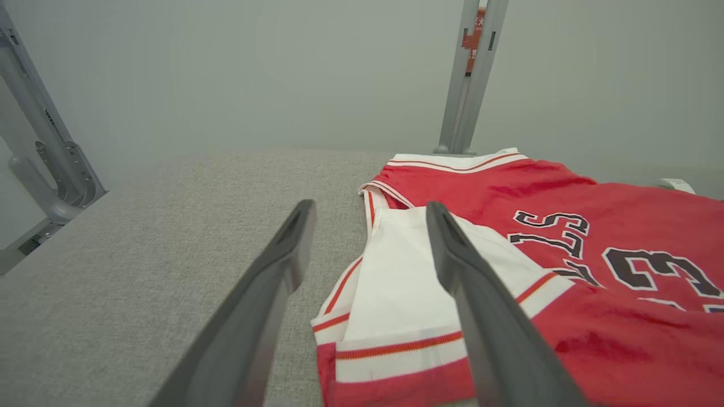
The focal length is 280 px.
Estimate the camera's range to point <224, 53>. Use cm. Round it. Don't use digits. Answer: Fifty-nine centimetres.
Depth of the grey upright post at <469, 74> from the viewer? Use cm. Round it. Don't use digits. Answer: Sixty centimetres.
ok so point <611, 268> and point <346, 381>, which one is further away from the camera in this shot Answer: Point <611, 268>.
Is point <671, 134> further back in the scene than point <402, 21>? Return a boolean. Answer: True
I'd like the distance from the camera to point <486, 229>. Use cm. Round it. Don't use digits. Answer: Twenty-two centimetres.
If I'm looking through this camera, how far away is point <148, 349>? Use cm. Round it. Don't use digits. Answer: Sixteen centimetres.
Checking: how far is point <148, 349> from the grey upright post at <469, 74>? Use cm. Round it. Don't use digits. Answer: Sixty-seven centimetres.
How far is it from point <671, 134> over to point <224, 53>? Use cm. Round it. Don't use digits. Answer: One hundred seven centimetres.
